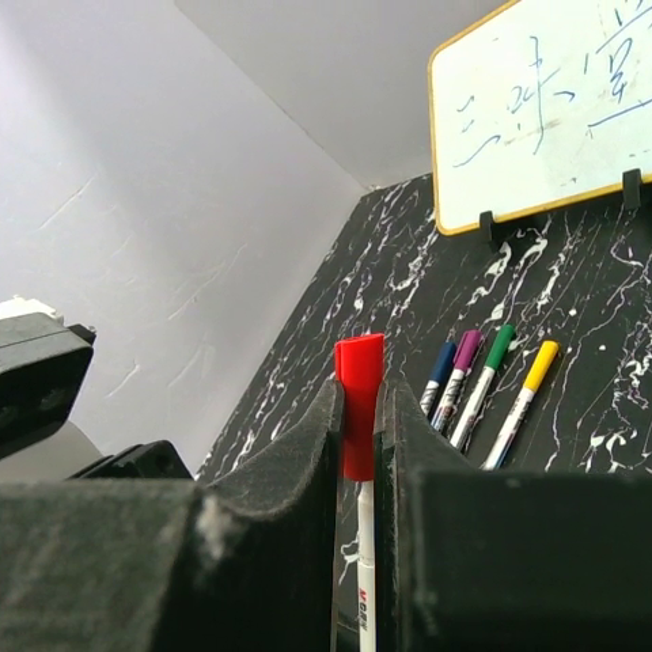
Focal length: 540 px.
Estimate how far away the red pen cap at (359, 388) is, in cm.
15.0
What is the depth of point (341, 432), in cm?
12.0
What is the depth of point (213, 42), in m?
0.78
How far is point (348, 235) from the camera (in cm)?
85.0
